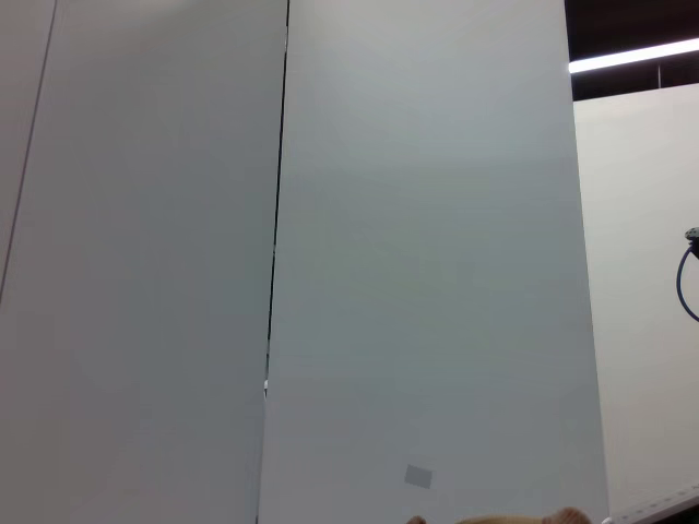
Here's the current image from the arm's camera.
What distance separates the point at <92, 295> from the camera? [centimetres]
About 61.1 centimetres.
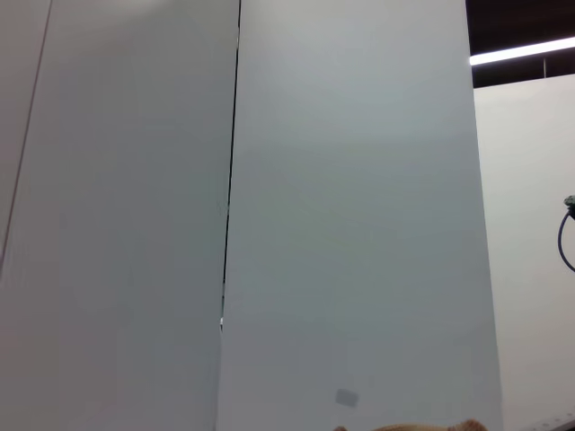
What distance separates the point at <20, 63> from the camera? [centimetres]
About 56.2 centimetres.
